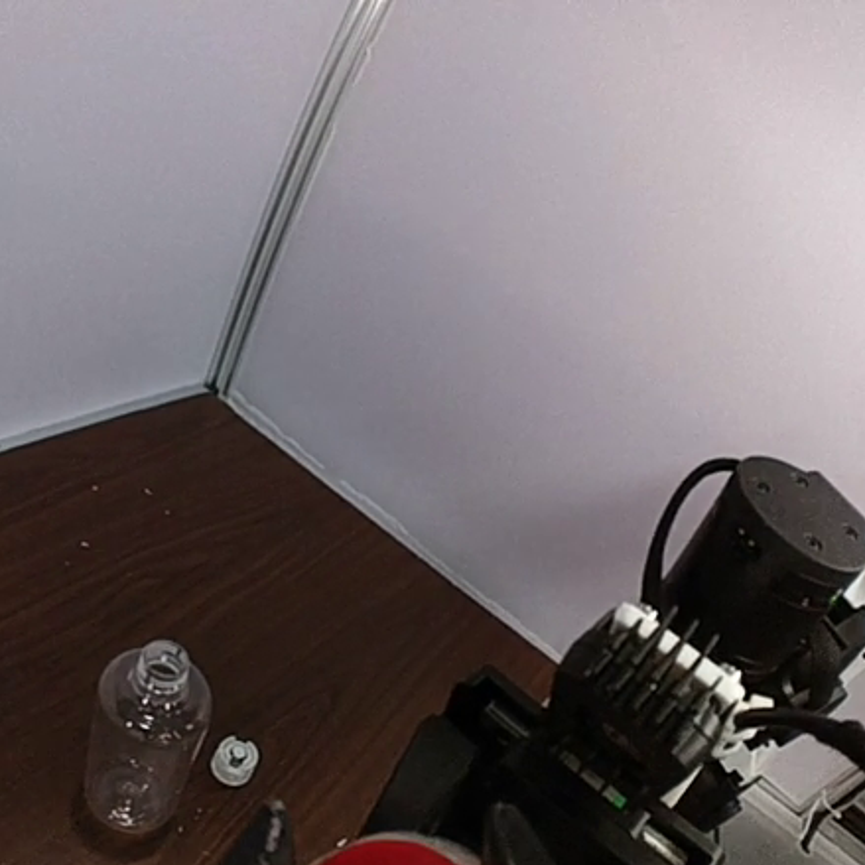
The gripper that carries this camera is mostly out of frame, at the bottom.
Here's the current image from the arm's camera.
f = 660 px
jaw tips to the white cap at column 235, row 759 forward along the gripper's pointing direction (millimetres): 274
the white cap at column 235, row 759 horizontal side vs hand: left
